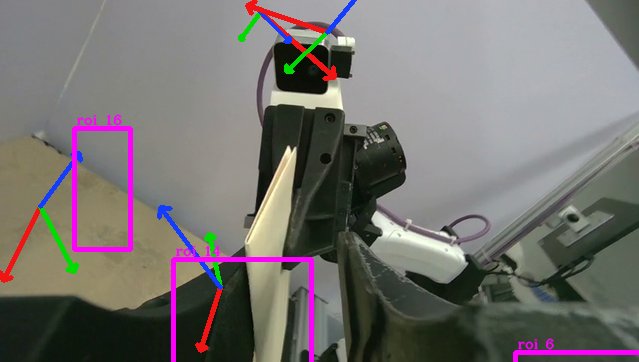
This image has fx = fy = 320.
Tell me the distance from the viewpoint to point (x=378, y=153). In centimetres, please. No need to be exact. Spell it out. Thirty-two centimetres
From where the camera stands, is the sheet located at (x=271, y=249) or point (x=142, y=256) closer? The sheet located at (x=271, y=249)
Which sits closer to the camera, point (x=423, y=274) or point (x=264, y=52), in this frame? Point (x=423, y=274)
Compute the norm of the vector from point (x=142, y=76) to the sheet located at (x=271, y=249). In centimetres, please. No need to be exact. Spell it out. Seventy-two centimetres
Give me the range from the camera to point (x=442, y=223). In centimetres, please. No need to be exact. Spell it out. Eighty-three centimetres
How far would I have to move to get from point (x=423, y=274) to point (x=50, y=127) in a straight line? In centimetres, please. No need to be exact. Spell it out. Eighty-six centimetres
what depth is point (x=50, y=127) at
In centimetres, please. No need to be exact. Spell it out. Seventy-four centimetres
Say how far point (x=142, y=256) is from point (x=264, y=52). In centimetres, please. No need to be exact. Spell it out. Forty-nine centimetres
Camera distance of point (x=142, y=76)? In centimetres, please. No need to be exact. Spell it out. Sixty-nine centimetres
